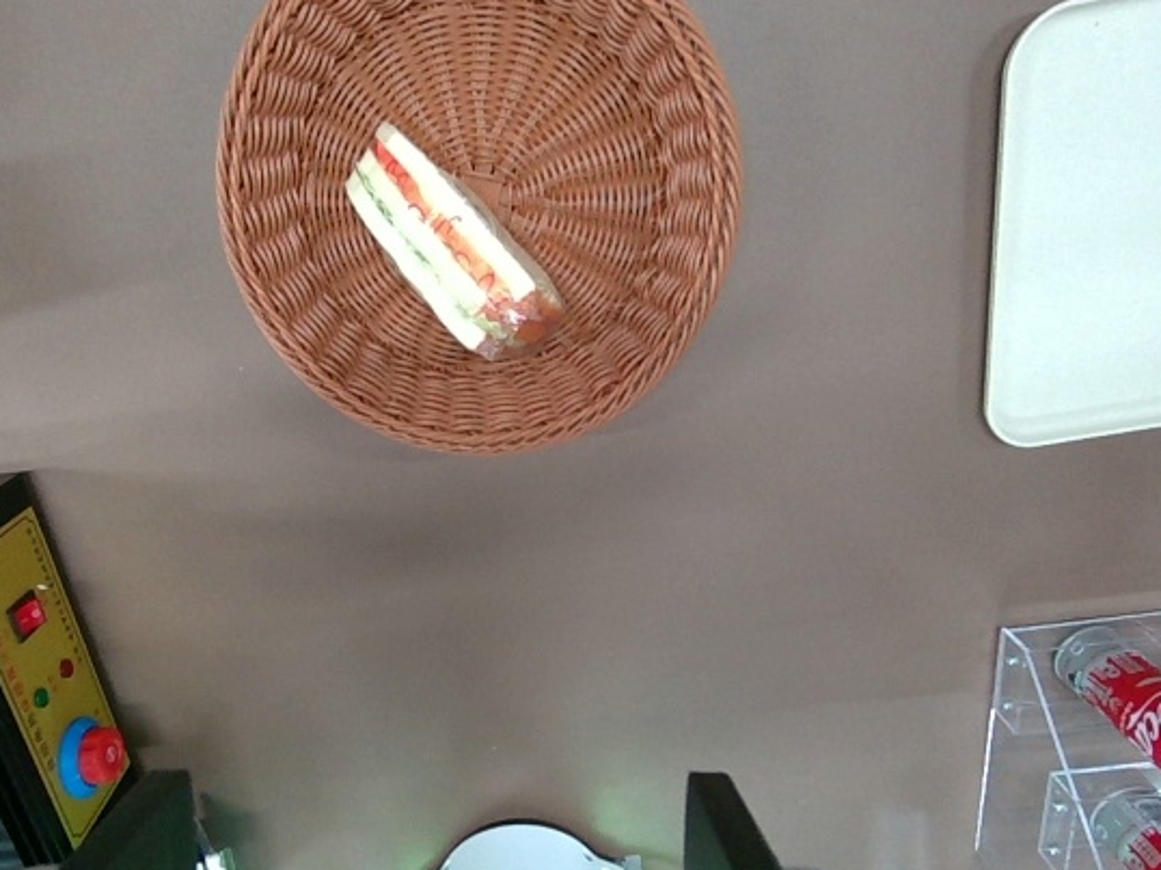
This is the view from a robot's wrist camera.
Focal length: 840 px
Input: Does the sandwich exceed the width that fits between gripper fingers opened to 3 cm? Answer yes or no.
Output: Yes.
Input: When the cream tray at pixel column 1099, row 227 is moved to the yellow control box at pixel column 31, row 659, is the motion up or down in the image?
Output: Down.
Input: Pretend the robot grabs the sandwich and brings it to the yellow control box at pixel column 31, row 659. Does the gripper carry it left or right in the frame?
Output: Left.
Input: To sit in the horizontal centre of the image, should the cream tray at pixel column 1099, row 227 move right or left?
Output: Left.
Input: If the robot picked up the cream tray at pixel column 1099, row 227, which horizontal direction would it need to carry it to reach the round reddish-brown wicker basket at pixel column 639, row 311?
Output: Left.
